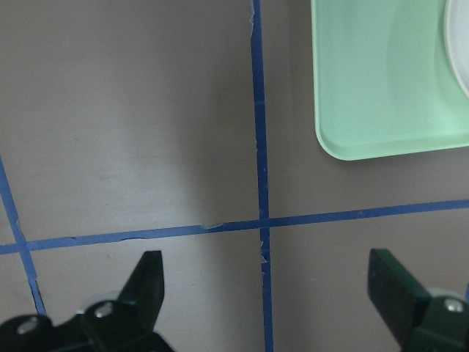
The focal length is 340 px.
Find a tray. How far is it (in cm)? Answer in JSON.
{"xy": [390, 98], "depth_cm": 32.0}
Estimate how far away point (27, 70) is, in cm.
28.7
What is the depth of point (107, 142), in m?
0.311
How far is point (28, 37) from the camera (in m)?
0.280
